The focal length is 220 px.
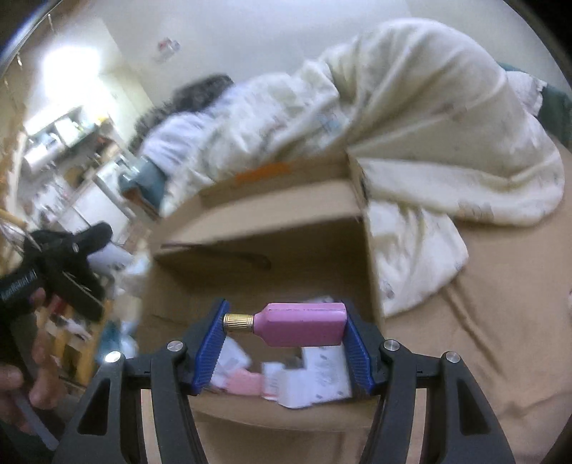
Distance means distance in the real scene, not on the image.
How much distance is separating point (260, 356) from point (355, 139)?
0.370m

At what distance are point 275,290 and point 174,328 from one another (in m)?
0.165

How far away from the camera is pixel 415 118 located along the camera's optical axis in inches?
10.57

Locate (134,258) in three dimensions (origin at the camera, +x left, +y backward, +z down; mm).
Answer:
(1383, -1695, 103)

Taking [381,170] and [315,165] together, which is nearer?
[381,170]

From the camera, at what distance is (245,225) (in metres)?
0.243

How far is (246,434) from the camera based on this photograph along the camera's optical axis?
0.194 m

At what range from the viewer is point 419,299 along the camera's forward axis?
0.713 ft

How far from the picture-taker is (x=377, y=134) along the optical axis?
12.52 inches

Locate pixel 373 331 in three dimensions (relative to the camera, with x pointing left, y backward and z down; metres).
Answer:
(-0.038, -0.084, 0.036)

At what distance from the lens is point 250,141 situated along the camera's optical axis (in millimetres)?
370

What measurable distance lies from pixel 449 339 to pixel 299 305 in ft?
0.714

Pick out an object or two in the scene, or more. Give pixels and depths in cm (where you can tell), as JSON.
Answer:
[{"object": "box", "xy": [272, 218], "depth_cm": 23.7}, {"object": "pink bottle", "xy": [300, 325], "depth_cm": 9.8}, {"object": "tan sheet", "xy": [483, 321]}]

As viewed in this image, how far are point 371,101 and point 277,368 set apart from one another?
0.414 metres

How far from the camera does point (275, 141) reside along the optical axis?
1.178ft

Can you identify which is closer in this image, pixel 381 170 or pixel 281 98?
pixel 381 170

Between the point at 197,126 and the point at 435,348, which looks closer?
the point at 435,348

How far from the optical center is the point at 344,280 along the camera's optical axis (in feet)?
0.883
